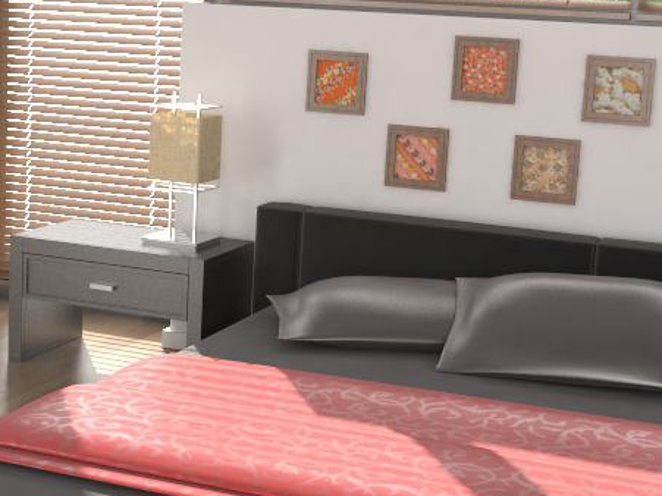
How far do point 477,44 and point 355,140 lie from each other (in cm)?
50

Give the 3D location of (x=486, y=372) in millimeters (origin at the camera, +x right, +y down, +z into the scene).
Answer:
(389, 311, 3287)

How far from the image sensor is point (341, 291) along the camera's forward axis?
3568 mm

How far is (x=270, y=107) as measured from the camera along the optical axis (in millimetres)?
4318

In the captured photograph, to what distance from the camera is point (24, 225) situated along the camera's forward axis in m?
5.03

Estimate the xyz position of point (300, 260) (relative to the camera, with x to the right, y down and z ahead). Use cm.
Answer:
(-10, 4, 417)

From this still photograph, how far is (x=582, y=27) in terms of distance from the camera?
3.94 metres

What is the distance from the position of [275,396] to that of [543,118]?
1.53 m

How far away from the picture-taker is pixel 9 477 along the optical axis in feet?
7.92

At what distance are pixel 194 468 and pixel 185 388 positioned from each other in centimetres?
56

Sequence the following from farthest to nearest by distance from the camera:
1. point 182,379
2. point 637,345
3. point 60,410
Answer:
point 637,345 → point 182,379 → point 60,410

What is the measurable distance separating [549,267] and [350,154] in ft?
2.55

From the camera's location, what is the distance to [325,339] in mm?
3428

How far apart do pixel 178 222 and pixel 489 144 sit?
1126 mm

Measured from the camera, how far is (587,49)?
3.95 m

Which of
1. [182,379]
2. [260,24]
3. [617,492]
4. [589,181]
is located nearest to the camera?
[617,492]

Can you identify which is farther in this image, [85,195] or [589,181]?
[85,195]

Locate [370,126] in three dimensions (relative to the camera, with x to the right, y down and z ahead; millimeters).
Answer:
(127, -392, 4210)

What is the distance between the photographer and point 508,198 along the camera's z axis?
4097 mm

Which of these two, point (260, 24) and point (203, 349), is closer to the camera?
point (203, 349)

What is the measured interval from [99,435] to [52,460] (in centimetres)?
11

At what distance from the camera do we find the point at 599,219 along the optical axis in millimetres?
4010

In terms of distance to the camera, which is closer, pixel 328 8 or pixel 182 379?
pixel 182 379
